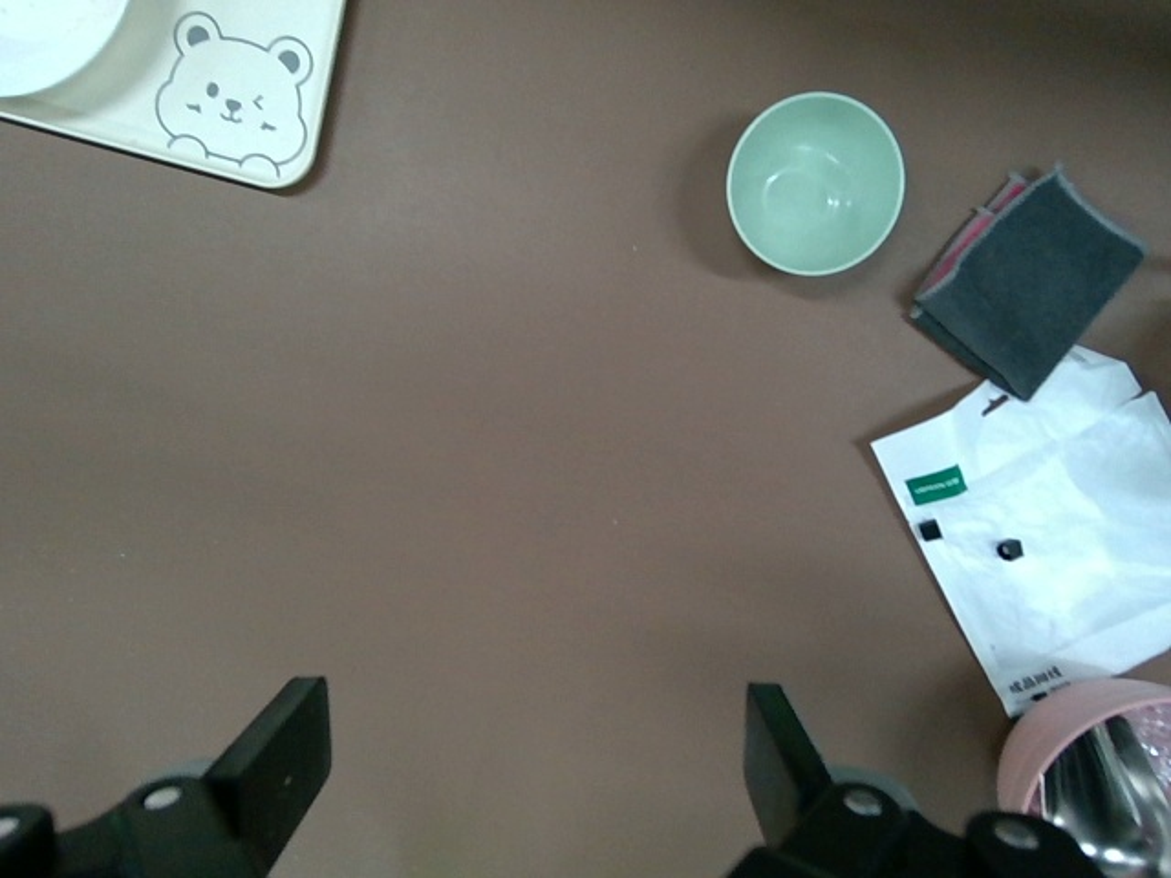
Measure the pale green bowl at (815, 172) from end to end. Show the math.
Real size ≈ 12.2 cm
Opposite edges: (753, 122), (878, 246)
Apparent size = √((878 − 753)² + (246 − 122)²) = 176 px
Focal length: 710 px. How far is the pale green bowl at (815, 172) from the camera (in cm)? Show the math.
Depth = focal length × real size ÷ apparent size = 710 × 12.2 ÷ 176 = 49.2 cm
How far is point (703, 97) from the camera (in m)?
0.526
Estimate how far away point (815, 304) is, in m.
0.545
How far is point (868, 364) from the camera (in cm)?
55.0
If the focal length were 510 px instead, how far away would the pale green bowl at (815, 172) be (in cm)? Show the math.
Depth = focal length × real size ÷ apparent size = 510 × 12.2 ÷ 176 = 35.4 cm
